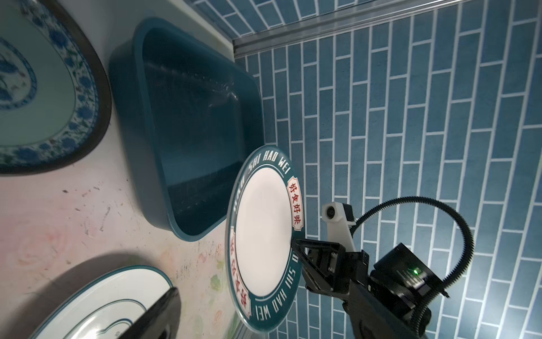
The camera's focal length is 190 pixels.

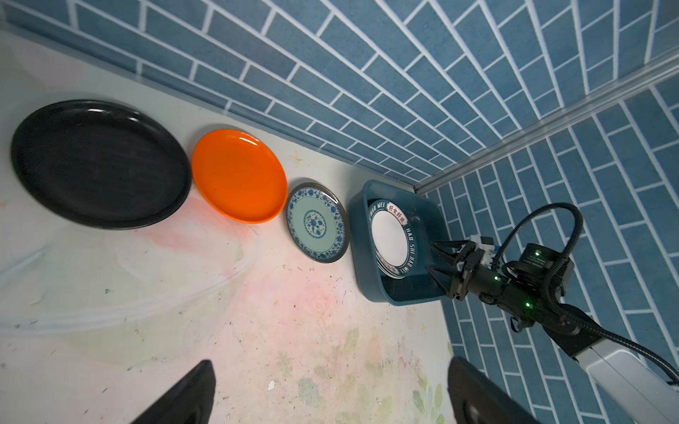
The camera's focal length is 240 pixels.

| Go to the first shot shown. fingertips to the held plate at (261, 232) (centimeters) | 12 |
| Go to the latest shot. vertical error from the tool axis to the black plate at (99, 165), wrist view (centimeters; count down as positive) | -3 |
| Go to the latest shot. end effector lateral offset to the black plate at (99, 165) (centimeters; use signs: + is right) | -26 |
